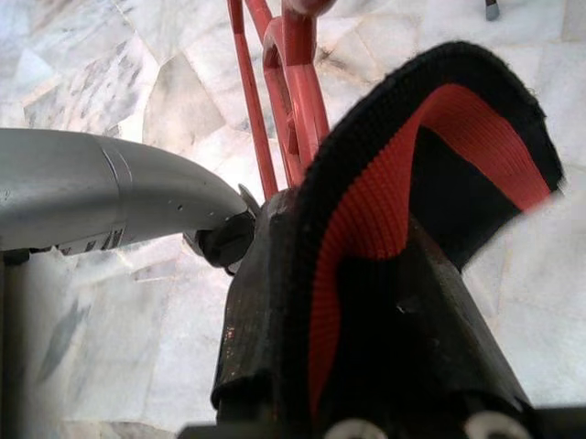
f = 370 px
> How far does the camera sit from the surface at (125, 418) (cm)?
about 88.0 cm
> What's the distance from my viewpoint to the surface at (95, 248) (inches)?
about 11.8 in
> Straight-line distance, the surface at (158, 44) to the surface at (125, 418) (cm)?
about 110.8 cm
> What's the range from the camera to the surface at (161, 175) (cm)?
about 31.7 cm
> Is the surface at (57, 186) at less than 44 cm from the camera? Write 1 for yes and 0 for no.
1
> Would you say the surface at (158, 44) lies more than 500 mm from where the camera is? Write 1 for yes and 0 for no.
1
